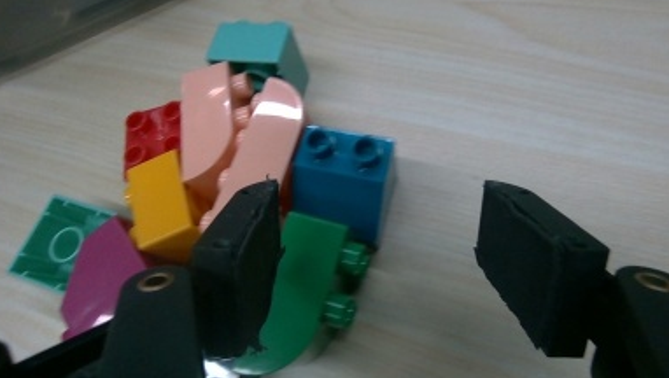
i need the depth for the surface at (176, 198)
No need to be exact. 13 cm
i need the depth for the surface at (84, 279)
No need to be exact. 13 cm
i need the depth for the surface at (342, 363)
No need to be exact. 13 cm
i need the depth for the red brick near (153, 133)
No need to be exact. 16 cm
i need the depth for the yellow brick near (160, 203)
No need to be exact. 13 cm
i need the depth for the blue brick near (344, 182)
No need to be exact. 12 cm
